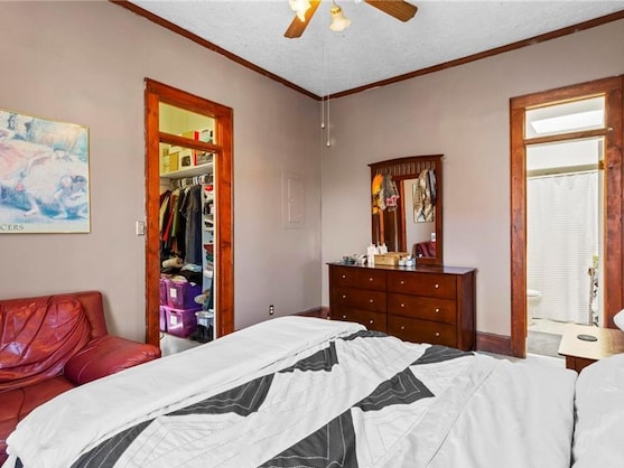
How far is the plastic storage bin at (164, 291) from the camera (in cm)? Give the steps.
Edge pixels: (163, 278), (163, 304)
Real size ≈ 32.0 cm
Size in the image = 304 - 278 = 26 px
Focal length ≈ 360 px
Distance = focal length * real size / size in the image = 360 * 32.0 / 26 = 443.1 cm
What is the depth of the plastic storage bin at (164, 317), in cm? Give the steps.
Edge pixels: (164, 305), (164, 332)
Real size ≈ 32.6 cm
Size in the image = 332 - 305 = 27 px
Distance = focal length * real size / size in the image = 360 * 32.6 / 27 = 434.7 cm
